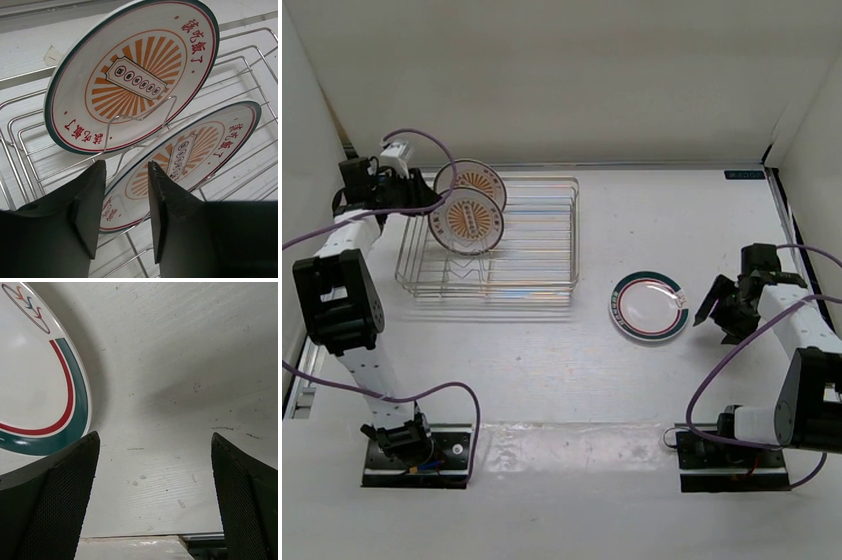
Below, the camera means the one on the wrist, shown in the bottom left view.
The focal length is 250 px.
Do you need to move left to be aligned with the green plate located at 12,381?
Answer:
yes
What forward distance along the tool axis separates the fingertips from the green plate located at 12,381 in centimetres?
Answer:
6.2 cm
